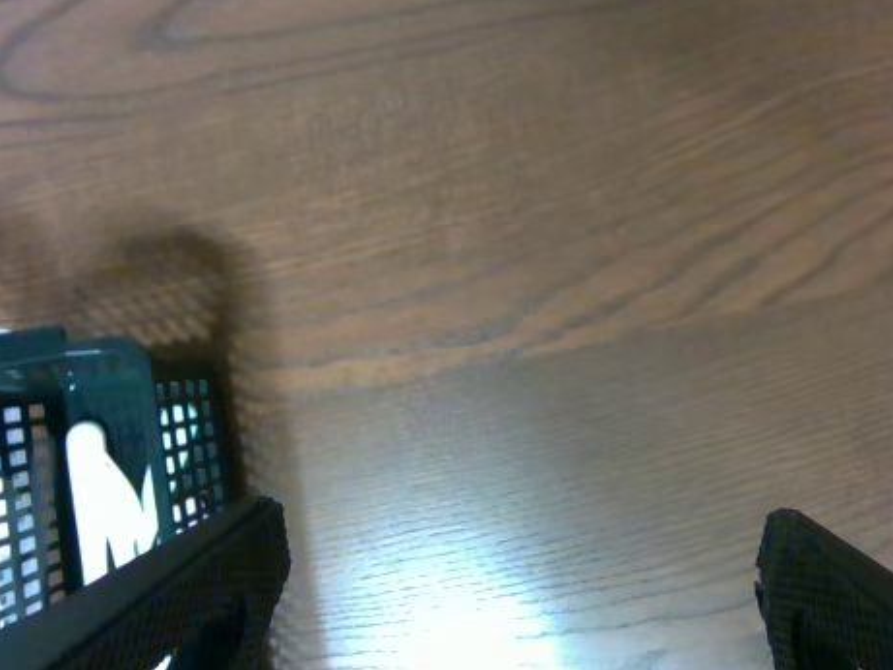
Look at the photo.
[INFO] fingertip-to-black basket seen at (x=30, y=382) lateral offset: left 280 millimeters
[INFO] jaw tips to the black basket forward along the gripper's pointing direction: 235 millimeters
